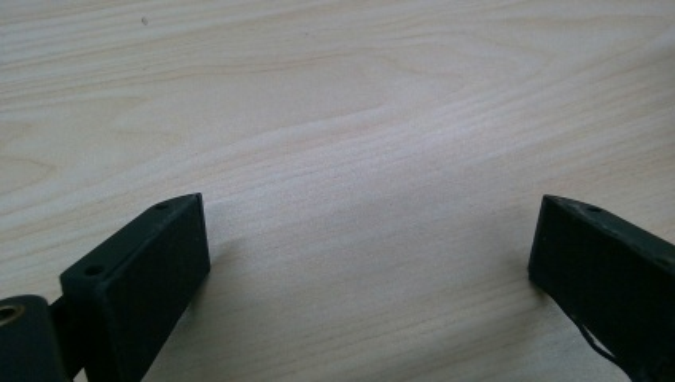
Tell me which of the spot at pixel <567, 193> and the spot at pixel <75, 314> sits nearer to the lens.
the spot at pixel <75, 314>
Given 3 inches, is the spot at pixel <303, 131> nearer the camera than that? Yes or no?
no
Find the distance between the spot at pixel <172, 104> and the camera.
5.1 inches
